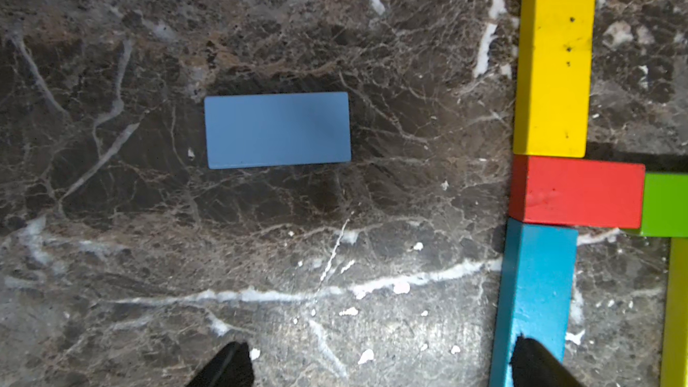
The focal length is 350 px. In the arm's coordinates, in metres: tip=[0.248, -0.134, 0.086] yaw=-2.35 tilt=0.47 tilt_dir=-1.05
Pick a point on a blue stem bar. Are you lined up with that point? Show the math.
Blue stem bar: pixel (533, 296)
Where the gripper would land: (356, 267)
Error right in the image ≈ 0.081 m
Error up in the image ≈ -0.011 m
Image right, in the arm's axes = (cos(yaw), sin(yaw)) = (cos(-2.35), sin(-2.35)) = (-0.703, -0.711)
Image up, in the arm's axes = (-sin(yaw), cos(yaw)) = (0.711, -0.703)
Move = error right × image right + error up × image up = 0.081 × (-0.703, -0.711) + (-0.011) × (0.711, -0.703) = (-0.065, -0.050) m
Goal = tip + move = (0.248, -0.134) + (-0.065, -0.050) = (0.183, -0.184) m
Length of the move = √((-0.065)² + (-0.050)²) = 0.082 m
Lined up (within 0.02 m)? 0.082 ≥ 0.02, so no
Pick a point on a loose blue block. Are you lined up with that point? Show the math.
Loose blue block: pixel (277, 130)
Where the gripper would land: (356, 267)
Error right in the image ≈ -0.035 m
Error up in the image ≈ 0.061 m
Image right, in the arm's axes = (cos(yaw), sin(yaw)) = (cos(-2.35), sin(-2.35)) = (-0.703, -0.711)
Image up, in the arm's axes = (-sin(yaw), cos(yaw)) = (0.711, -0.703)
Move = error right × image right + error up × image up = -0.035 × (-0.703, -0.711) + 0.061 × (0.711, -0.703) = (0.068, -0.018) m
Goal = tip + move = (0.248, -0.134) + (0.068, -0.018) = (0.316, -0.152) m
Length of the move = √(0.068² + (-0.018)²) = 0.070 m
Lined up (within 0.02 m)? 0.070 ≥ 0.02, so no
